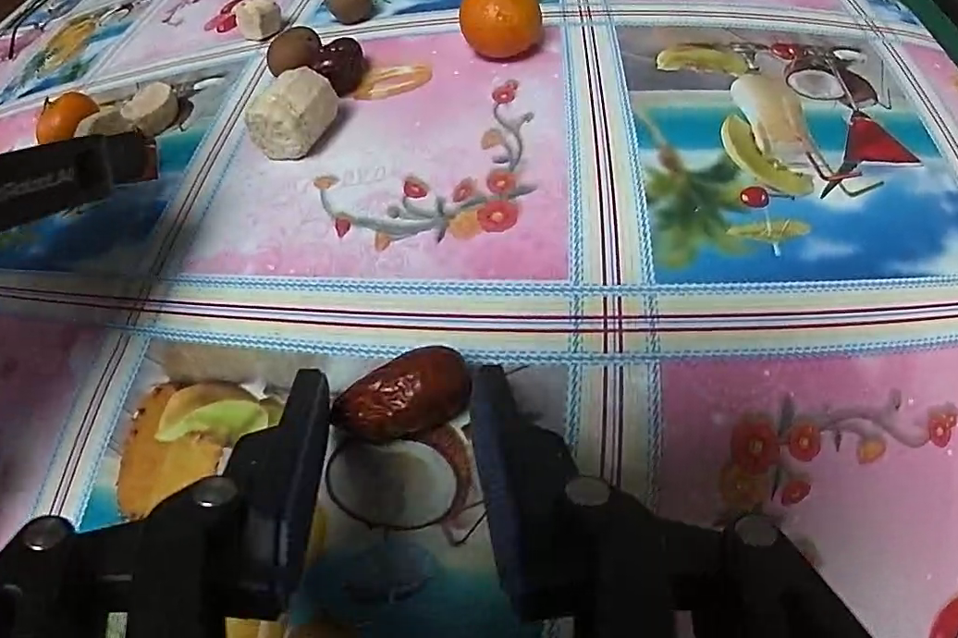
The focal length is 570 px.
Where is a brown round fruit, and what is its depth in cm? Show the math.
Pixel: (296, 49)
Edge pixels: (266, 56), (320, 41)
Span in the image = sqrt((320 - 266)**2 + (56 - 41)**2) = 56 px
True span ~ 2.2 cm
Distance from the camera = focal length * true span / span in the image = 570 * 2.2 / 56 = 22.4 cm
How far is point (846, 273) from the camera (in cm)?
11.8
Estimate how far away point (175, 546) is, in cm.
6.0
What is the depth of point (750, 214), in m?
0.138
